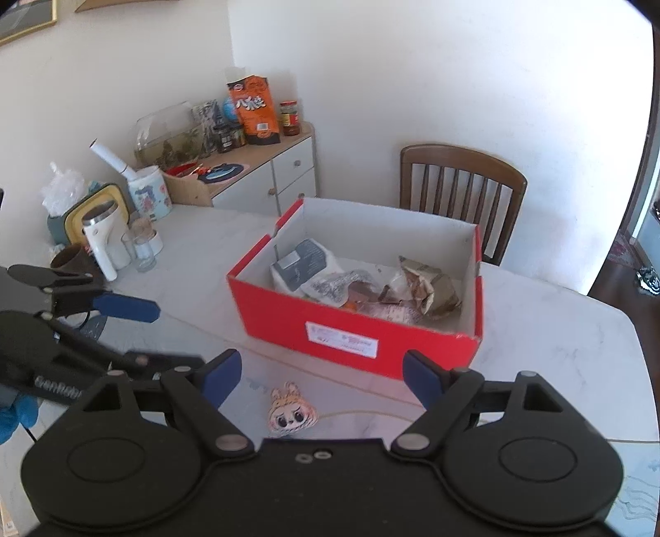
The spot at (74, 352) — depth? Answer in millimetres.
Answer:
113 mm
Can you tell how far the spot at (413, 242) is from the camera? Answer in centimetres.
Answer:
44.8 cm
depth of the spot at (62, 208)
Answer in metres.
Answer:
0.484 m
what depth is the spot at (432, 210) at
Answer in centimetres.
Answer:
107.6 cm
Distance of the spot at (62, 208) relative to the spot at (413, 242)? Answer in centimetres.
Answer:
72.1 cm
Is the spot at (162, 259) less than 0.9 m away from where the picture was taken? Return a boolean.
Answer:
true
